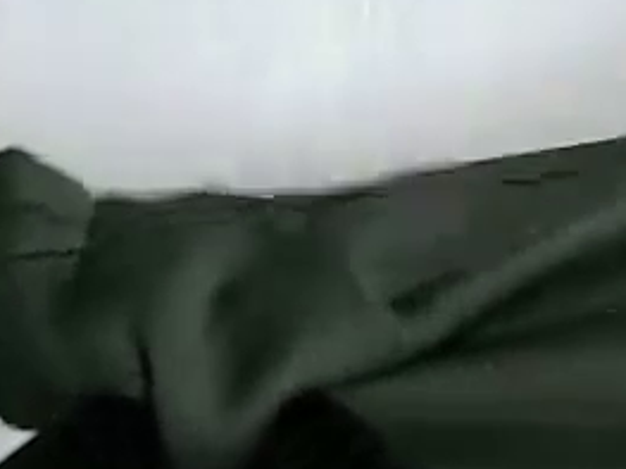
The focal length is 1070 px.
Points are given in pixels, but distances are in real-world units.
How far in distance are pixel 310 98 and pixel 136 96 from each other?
4.9cm

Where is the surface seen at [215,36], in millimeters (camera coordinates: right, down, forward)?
(-26, -53, 288)

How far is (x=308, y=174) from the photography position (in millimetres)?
272

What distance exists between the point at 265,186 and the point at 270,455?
0.154 metres

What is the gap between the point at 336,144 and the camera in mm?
272

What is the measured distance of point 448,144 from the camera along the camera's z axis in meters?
0.265

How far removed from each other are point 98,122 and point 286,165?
0.055m

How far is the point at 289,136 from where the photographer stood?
0.905 feet

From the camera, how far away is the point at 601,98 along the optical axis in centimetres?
26.0

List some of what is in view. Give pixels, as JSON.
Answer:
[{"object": "black shirt", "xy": [584, 353]}]

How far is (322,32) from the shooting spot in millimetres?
281

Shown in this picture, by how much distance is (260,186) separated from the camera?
27.4cm

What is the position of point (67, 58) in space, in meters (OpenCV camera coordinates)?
(-0.068, -0.049, 0.297)

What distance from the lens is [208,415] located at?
0.126 m
